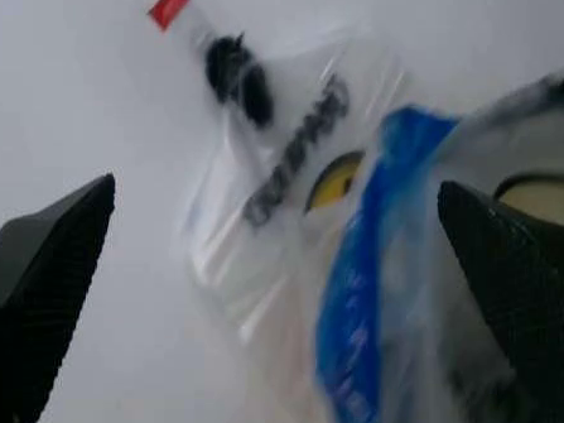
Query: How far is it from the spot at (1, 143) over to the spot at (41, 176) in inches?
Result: 1.8 inches
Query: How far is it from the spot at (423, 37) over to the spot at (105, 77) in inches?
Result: 16.4 inches
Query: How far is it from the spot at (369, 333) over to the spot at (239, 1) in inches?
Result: 14.8 inches
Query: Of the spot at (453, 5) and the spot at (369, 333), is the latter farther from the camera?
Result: no
